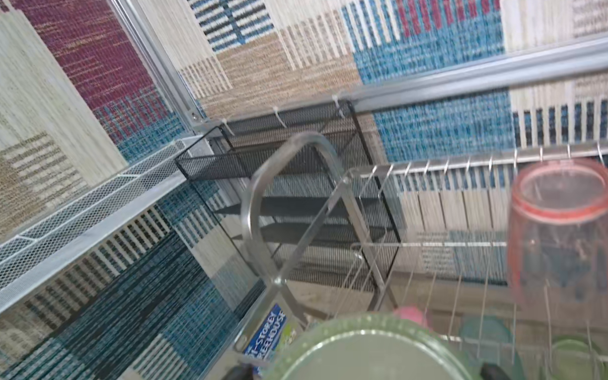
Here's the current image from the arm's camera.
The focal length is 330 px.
Depth comparison of point (266, 303) and point (340, 122): the farther is point (340, 122).
Depth comparison of point (570, 220) and point (407, 42): the farther is point (407, 42).
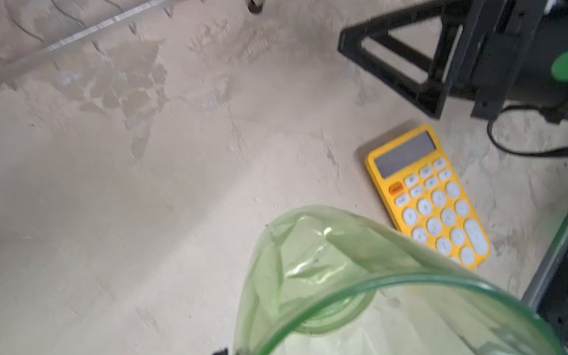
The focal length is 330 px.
Depth comparison of point (101, 269) and point (474, 32): the farther is point (101, 269).
Depth comparison of point (543, 82) and point (508, 281): the farther is point (508, 281).
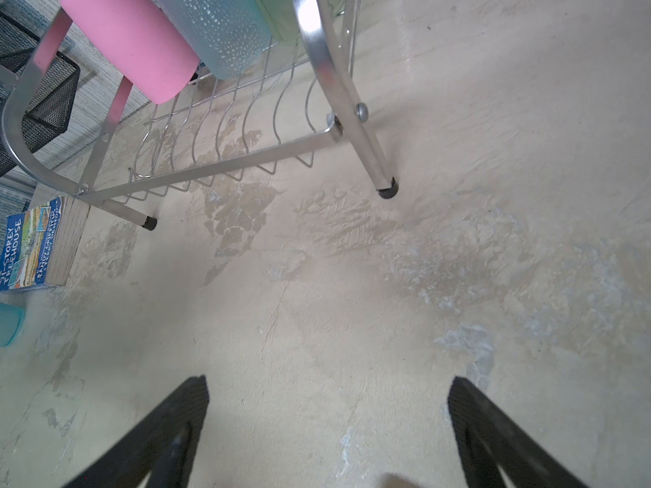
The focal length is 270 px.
Depth comparison of point (401, 231) and point (60, 326): the farther is point (60, 326).
Depth comparison of point (2, 361) and point (353, 257): the farther is point (2, 361).
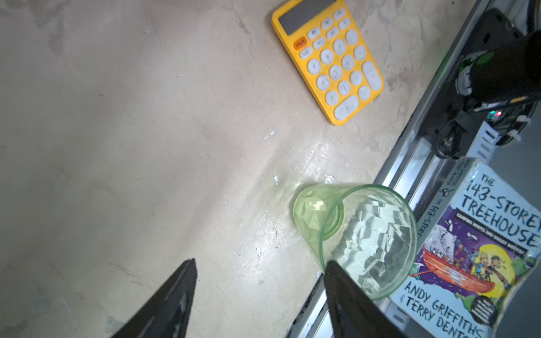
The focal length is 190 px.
Depth comparison of point (330, 283) and point (41, 71): the farther is point (41, 71).
